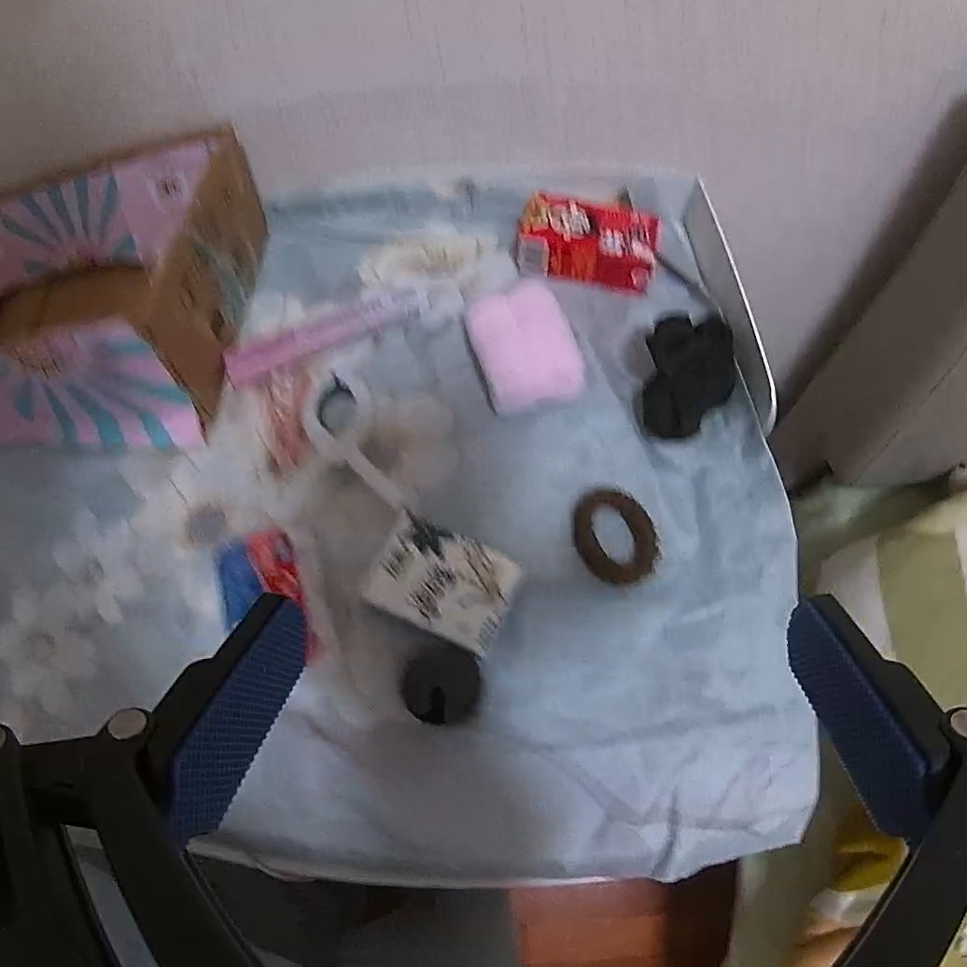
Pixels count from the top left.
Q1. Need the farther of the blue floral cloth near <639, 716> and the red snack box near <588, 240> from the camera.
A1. The red snack box.

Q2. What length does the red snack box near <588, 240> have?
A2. 88 mm.

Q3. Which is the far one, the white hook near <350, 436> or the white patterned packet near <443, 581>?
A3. The white hook.

